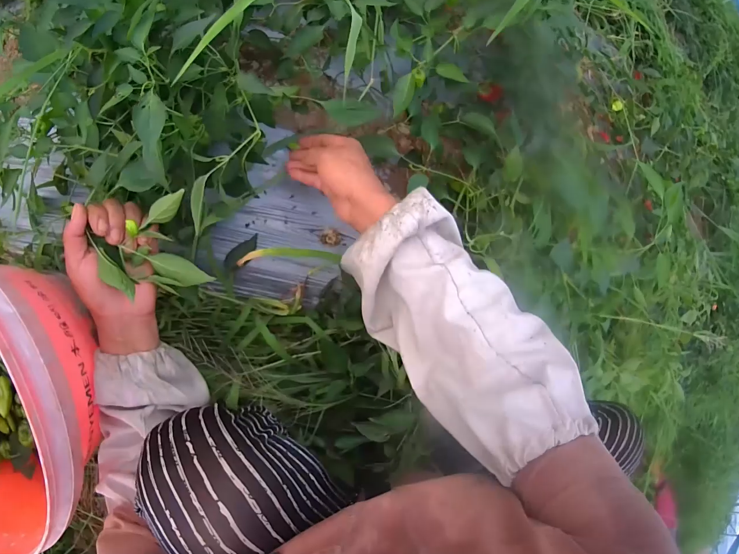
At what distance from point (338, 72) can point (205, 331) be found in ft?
1.47

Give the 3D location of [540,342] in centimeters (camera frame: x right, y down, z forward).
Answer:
(15.0, 5.3, 28.1)

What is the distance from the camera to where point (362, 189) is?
1.144 ft

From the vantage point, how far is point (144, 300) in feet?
0.93

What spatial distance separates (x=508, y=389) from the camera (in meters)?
0.25

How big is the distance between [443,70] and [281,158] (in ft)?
0.86

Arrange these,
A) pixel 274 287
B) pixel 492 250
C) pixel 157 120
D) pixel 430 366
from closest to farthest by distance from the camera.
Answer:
pixel 157 120
pixel 430 366
pixel 492 250
pixel 274 287

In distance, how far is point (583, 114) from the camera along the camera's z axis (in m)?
0.66

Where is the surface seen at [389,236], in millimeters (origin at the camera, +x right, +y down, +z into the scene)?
(18, -35, 308)

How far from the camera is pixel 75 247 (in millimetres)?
236

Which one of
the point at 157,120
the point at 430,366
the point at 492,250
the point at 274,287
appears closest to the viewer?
the point at 157,120

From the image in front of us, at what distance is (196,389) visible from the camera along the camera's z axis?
341 millimetres

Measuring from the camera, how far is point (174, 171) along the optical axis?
1.059 ft

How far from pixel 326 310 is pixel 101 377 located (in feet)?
1.06

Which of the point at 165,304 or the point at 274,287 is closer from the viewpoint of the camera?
the point at 165,304

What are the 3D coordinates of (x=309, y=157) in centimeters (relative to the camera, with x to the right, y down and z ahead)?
(-6.5, -13.8, 38.8)

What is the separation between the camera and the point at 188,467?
16.5cm

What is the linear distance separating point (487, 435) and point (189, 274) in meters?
0.30

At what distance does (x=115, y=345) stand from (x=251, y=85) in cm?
27.3

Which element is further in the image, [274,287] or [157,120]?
[274,287]

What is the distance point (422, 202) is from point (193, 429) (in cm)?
26.0

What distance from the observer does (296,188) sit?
0.49m

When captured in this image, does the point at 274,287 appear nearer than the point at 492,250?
No
